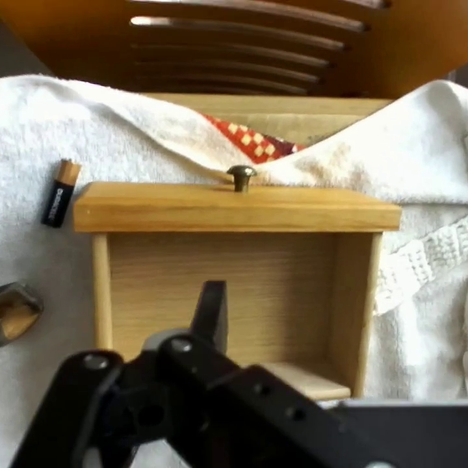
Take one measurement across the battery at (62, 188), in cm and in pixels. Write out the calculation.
Physical size ≈ 4.9 cm
Endpoints: (49, 226), (72, 161)
Apparent size = √((72 - 49)² + (226 - 161)²) = 69 px
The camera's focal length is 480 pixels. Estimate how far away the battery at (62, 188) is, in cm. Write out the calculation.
Distance = focal length × physical size / apparent size = 480 × 4.9 / 69 = 34.1 cm
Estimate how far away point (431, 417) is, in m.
0.093
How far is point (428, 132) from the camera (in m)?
0.417
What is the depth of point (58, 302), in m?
0.355
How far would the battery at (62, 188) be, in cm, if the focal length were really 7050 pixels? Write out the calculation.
Distance = focal length × physical size / apparent size = 7050 × 4.9 / 69 = 500.7 cm
